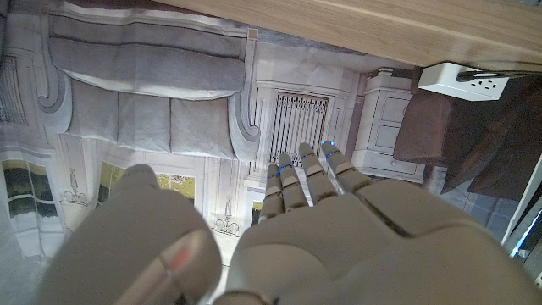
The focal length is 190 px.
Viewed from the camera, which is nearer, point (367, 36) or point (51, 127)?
point (367, 36)

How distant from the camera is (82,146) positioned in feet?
2.068

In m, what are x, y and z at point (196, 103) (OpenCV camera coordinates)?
(-0.208, -0.146, 0.548)

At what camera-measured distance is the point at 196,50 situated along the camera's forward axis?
52.1cm

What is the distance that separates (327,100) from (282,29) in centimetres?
20.7

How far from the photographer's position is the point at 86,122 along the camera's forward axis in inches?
24.05

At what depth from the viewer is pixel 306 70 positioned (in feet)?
1.700

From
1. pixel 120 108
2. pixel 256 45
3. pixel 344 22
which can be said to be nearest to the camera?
pixel 344 22

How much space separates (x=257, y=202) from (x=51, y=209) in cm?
75.0

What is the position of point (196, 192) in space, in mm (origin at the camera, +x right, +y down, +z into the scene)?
(-229, 101, 602)

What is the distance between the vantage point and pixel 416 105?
1.708 ft

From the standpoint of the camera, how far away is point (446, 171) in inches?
22.32

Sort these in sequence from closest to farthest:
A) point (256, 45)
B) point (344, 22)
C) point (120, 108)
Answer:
point (344, 22) < point (256, 45) < point (120, 108)

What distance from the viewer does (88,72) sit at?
0.576 metres

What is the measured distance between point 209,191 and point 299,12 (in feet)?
1.631

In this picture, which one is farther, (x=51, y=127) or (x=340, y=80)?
(x=51, y=127)

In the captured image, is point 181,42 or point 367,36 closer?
point 367,36

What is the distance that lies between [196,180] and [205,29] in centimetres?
39.7

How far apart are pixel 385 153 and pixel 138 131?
2.394 ft

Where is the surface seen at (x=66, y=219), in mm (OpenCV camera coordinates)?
(-725, 204, 679)

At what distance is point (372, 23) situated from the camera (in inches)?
13.76

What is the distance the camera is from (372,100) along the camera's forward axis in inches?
20.74

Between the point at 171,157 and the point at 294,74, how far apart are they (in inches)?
16.74
